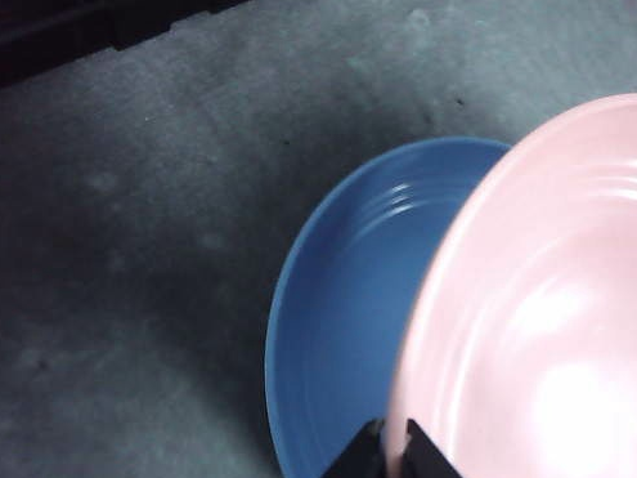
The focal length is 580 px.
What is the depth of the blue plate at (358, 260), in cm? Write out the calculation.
Actual size: about 14.1 cm
Edges: (278, 460), (425, 141)
Size in the image = sqrt((425 - 278)^2 + (460 - 141)^2) = 351 px
Distance = focal length * actual size / size in the image = 580 * 14.1 / 351 = 23.3 cm
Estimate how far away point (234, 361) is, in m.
0.228
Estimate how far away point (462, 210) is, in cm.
12.2
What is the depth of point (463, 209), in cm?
12.4
